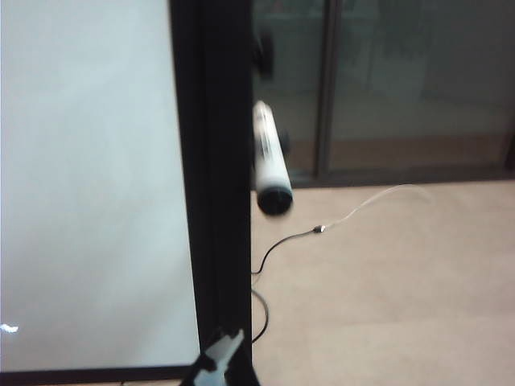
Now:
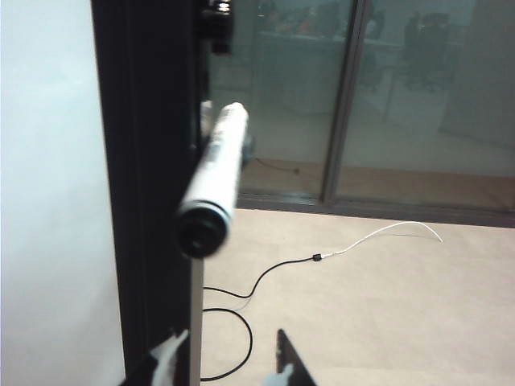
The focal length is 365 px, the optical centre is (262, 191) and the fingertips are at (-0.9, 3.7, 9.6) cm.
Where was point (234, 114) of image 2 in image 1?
[266, 114]
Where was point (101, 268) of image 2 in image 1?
[177, 247]
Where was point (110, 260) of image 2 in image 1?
[185, 239]
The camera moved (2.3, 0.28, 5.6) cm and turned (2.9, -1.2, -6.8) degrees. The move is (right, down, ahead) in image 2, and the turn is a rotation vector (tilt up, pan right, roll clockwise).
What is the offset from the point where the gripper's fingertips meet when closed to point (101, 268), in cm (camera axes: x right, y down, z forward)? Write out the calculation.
In image 1: (177, 247)
Lens distortion: small
Without the rotation = (177, 247) rotated by (-2.9, 1.2, 6.8) degrees = (177, 256)
Disparity in x = 177 - 101 = 76 px
Pixels from centre = 177 - 262 = -85 px
Depth = (focal length · move right - pixels from centre · move ahead) / disparity = (365 · 2.3 - (-85) · 5.6) / 76 = (839.5 - (-476)) / 76 = 1315.5 / 76 = 17.3 cm
Right of the camera = (x - centre x) · depth / focal length = (101 - 262) · 17.3 / 365 = -7.6 cm
Down from the camera = (y - centre y) · depth / focal length = (268 - 191) · 17.3 / 365 = 3.6 cm
Offset = (right, down, depth) - fingertips = (-7.6, 3.6, 17.3) - (-0.9, 3.7, 9.6) = (-6.7, -0.1, 7.7) cm
Between the fingers? no
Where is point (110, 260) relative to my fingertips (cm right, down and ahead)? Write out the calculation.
In image 1: (185, 239)
Lens distortion: small
Without the rotation = (185, 239) rotated by (-2.9, 1.2, 6.8) degrees = (186, 249)
Disparity in x = 186 - 110 = 76 px
Pixels from centre = 186 - 262 = -76 px
Depth = (focal length · move right - pixels from centre · move ahead) / disparity = (365 · 2.3 - (-76) · 5.6) / 76 = (839.5 - (-425.6)) / 76 = 1265.1 / 76 = 16.6 cm
Right of the camera = (x - centre x) · depth / focal length = (110 - 262) · 16.6 / 365 = -6.9 cm
Down from the camera = (y - centre y) · depth / focal length = (260 - 191) · 16.6 / 365 = 3.1 cm
Offset = (right, down, depth) - fingertips = (-6.9, 3.1, 16.6) - (-0.9, 3.7, 9.6) = (-6.0, -0.6, 7.0) cm
Between the fingers? no
